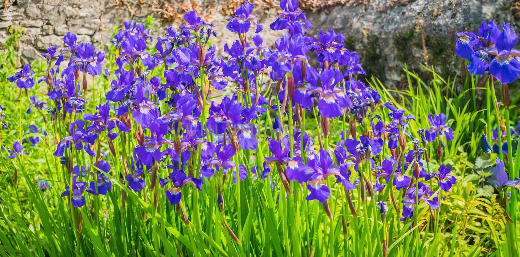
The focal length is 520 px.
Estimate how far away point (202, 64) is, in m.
0.987
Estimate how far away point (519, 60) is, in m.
0.907
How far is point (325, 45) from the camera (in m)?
1.013
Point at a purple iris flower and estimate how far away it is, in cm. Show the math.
Position in the image: (321, 176)
Endpoints: (317, 199), (325, 150)
Apparent size = √((325 - 317)² + (199 - 150)²) = 50 px
Actual size ≈ 8.5 cm
Distance from the camera = focal length × actual size / apparent size = 520 × 8.5 / 50 = 88.4 cm
